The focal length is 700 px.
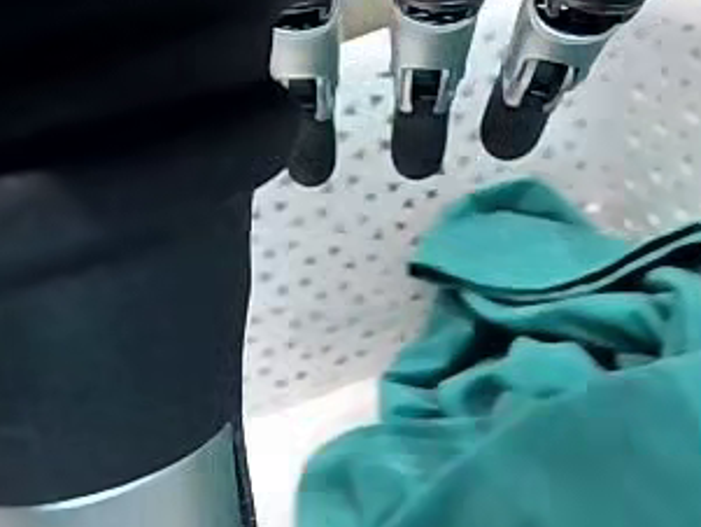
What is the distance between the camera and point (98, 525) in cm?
6.1

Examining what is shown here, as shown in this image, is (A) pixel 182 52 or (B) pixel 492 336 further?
(B) pixel 492 336

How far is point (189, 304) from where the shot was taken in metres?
0.06

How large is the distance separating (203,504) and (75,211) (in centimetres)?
3.3

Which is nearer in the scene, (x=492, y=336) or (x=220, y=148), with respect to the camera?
(x=220, y=148)

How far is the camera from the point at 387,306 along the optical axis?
252 millimetres

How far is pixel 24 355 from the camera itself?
5.3 centimetres

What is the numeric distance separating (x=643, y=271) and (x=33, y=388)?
0.22 m

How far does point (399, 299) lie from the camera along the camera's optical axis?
0.25 metres

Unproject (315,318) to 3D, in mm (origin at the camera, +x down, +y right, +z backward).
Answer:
(19, -12, -248)

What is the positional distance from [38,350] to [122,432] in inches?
0.42

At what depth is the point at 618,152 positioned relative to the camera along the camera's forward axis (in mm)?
245

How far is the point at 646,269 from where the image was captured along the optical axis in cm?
22.7

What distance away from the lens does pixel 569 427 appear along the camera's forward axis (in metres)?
0.17

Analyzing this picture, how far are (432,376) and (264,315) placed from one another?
0.06 meters

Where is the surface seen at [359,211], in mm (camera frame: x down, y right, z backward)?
(-17, 3, -235)

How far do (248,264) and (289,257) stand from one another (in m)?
0.17

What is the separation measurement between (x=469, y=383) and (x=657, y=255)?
0.235ft

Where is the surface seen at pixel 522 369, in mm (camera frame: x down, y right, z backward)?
(33, 54, -223)

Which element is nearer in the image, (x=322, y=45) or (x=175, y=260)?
(x=175, y=260)

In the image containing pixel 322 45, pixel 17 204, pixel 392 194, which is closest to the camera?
pixel 17 204

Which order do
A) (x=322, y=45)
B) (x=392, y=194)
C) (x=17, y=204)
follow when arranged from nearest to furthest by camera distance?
(x=17, y=204) < (x=322, y=45) < (x=392, y=194)

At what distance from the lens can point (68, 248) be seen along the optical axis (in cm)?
5.0
